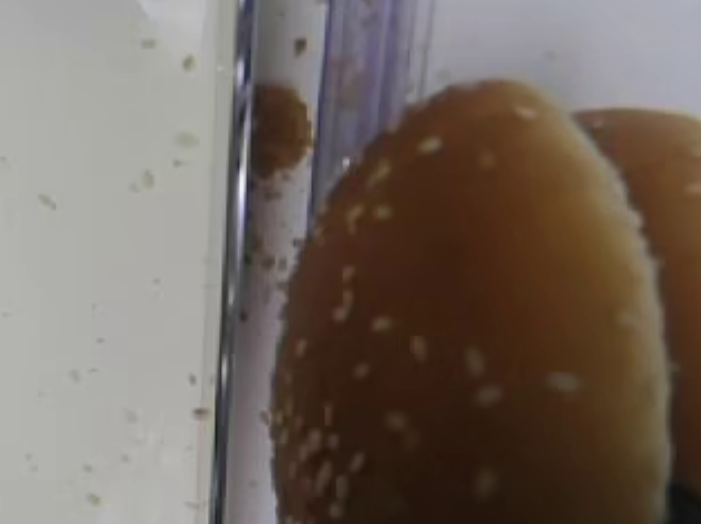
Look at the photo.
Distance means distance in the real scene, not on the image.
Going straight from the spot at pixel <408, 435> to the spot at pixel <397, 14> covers ten centimetres.
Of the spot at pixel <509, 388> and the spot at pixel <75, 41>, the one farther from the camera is the spot at pixel <75, 41>.
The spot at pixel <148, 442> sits twenty-four centimetres from the camera.
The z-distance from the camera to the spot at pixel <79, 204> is twenty-one centimetres.
